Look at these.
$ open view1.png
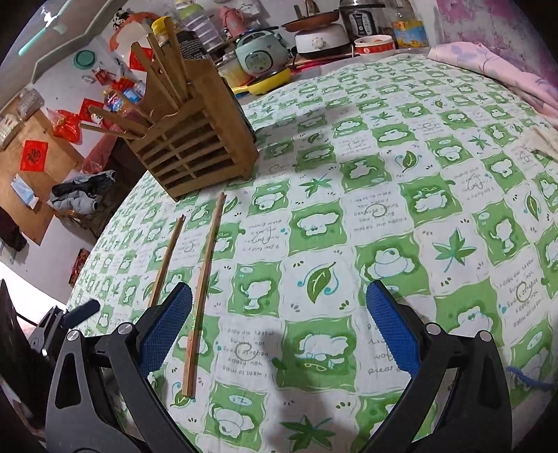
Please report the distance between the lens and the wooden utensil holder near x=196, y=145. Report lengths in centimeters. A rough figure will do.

Around 23cm

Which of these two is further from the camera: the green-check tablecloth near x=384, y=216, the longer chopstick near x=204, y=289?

The longer chopstick

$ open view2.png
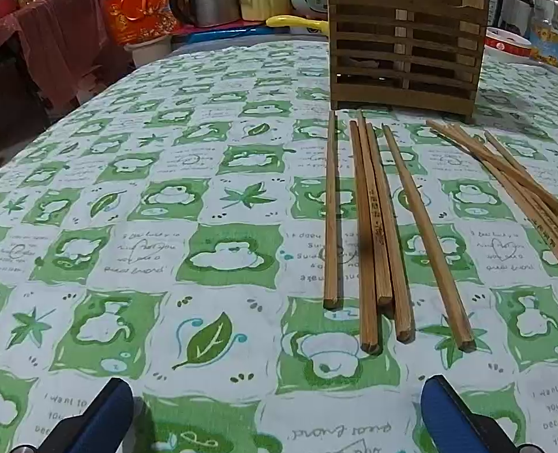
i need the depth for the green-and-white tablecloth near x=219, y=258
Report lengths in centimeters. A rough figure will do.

Around 16cm

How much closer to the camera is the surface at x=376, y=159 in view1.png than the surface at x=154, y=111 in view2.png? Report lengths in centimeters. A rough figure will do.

16cm

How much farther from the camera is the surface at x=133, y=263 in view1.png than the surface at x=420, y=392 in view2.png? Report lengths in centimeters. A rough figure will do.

14cm

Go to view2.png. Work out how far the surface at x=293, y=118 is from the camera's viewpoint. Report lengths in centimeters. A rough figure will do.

Around 30cm

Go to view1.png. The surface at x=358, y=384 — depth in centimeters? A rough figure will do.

Around 8cm

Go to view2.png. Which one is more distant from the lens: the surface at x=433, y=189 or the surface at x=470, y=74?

The surface at x=470, y=74

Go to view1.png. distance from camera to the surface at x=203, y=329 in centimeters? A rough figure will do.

Around 14cm

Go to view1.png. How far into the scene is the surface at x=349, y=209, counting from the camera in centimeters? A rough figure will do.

Around 16cm

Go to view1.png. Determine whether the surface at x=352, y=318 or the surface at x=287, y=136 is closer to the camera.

The surface at x=352, y=318

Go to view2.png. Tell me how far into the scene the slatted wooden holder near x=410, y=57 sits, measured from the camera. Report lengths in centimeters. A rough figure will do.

Around 28cm

